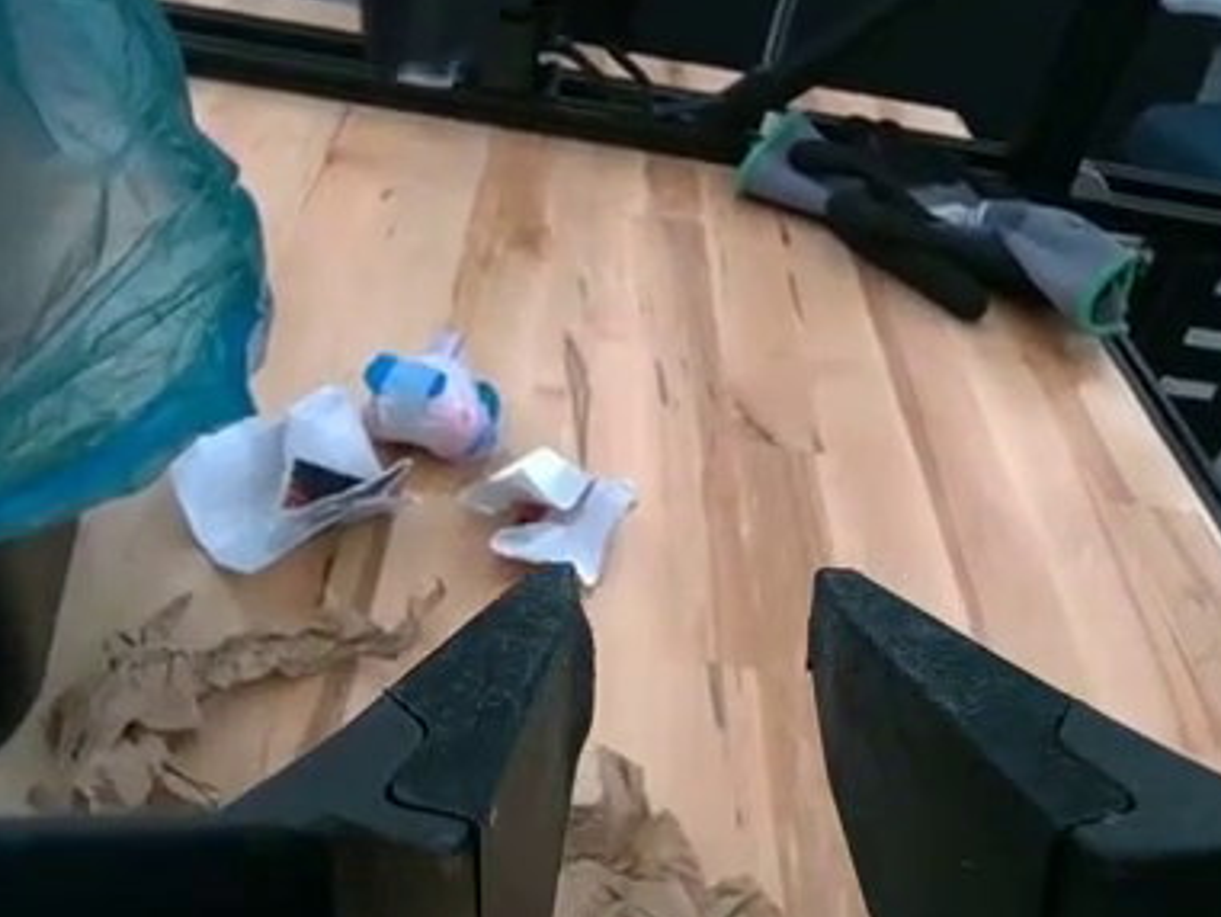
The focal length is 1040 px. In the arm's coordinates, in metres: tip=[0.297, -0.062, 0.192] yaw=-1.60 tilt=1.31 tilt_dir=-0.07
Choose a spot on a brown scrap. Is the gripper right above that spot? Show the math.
Brown scrap: pixel (129, 710)
Spot straight below the gripper: below the picture
Offset right in the picture ≈ -0.106 m
Offset up in the picture ≈ 0.089 m
Picture right, in the arm's axes = (cos(yaw), sin(yaw)) = (cos(-1.60), sin(-1.60)) = (-0.029, -1.000)
Picture up, in the arm's axes = (-sin(yaw), cos(yaw)) = (1.000, -0.029)
Move = offset right × picture right + offset up × picture up = -0.106 × (-0.029, -1.000) + 0.089 × (1.000, -0.029) = (0.092, 0.103) m
Target = tip + move = (0.297, -0.062) + (0.092, 0.103) = (0.389, 0.041) m
Length of the move = √(0.092² + 0.103²) = 0.138 m
Lined up (within 0.02 m)? 0.138 ≥ 0.02, so no
